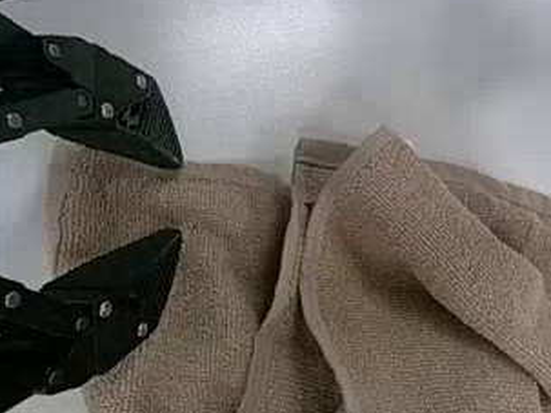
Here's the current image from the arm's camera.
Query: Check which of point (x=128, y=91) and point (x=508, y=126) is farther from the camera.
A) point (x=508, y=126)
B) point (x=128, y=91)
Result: A) point (x=508, y=126)
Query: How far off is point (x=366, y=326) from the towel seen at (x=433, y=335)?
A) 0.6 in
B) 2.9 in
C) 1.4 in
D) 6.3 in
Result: C) 1.4 in
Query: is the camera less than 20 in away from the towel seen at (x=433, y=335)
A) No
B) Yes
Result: B) Yes
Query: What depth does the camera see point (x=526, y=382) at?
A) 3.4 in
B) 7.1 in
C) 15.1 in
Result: B) 7.1 in
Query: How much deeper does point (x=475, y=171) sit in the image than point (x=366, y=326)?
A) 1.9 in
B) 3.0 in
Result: A) 1.9 in
